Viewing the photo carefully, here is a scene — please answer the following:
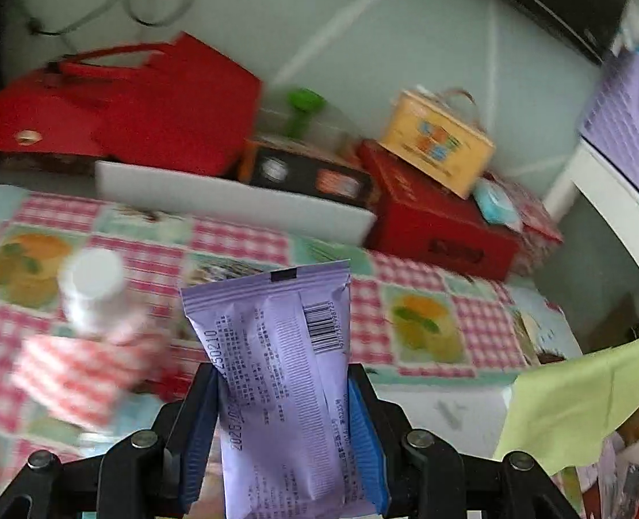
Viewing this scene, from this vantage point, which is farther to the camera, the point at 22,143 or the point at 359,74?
the point at 359,74

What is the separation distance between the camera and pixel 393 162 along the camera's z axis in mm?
672

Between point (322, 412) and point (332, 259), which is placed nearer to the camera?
point (322, 412)

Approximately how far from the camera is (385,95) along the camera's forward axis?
68.5 centimetres

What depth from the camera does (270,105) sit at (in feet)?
2.234

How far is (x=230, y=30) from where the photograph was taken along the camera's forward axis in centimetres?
56.1

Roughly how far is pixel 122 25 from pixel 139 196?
0.401 m

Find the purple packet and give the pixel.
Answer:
(279, 393)

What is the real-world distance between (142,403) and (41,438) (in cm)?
10.2

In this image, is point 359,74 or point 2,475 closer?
point 2,475

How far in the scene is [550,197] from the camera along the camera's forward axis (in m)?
0.795

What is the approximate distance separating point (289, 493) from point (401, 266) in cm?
43.3

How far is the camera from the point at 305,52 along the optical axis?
61.1cm

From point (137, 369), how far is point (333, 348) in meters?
0.196

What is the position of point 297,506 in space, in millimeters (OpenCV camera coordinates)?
(-5, 78, 93)

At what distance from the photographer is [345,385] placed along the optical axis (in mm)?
107

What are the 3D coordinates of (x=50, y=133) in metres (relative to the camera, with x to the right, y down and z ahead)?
(-0.399, -0.204, 0.398)

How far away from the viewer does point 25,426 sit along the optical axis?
0.191 m
